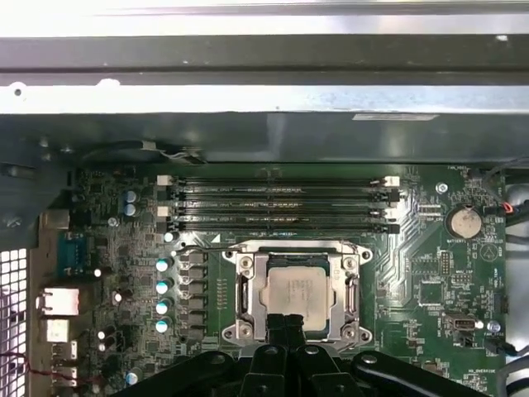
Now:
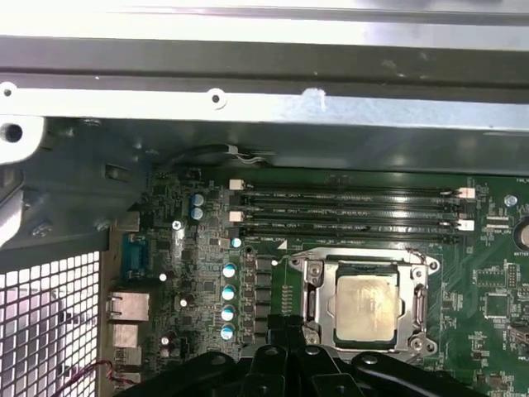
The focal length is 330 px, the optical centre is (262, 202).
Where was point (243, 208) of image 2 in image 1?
[171, 203]
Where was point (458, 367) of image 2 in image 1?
[393, 355]
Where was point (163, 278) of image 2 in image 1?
[98, 273]
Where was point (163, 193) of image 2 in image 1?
[99, 191]
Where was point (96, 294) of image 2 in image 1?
[23, 291]
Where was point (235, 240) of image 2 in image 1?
[167, 235]
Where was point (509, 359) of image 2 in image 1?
[444, 346]
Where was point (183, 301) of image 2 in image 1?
[117, 295]
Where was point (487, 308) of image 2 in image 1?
[421, 296]
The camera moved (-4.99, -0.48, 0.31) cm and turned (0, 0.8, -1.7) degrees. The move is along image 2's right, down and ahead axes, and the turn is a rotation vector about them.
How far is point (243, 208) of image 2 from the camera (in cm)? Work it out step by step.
Same point in image 1: (171, 203)
Lens distortion: small
Corrected for the turn = (171, 203) rotated by (0, -0.8, 1.7) degrees = (166, 200)
Parallax in x = 166 - 243 = -77 px
Pixels from centre = 166 - 262 = -96 px
Depth = (focal length * move right - pixels from centre * move ahead) / parallax = (330 * (-4.99) - (-96) * 0.31) / (-77) = (-1646.7 - (-29.76)) / (-77) = -1616.94 / (-77) = 21.0 cm
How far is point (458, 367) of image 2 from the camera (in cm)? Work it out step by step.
Same point in image 1: (393, 355)
Lens distortion: small
Corrected for the turn = (393, 355) rotated by (0, -0.8, 1.7) degrees = (383, 358)
Parallax in x = 383 - 458 = -75 px
Pixels from centre = 383 - 262 = 121 px
Depth = (focal length * move right - pixels from centre * move ahead) / parallax = (330 * (-4.99) - 121 * 0.31) / (-75) = (-1646.7 - 37.51) / (-75) = -1684.21 / (-75) = 22.5 cm
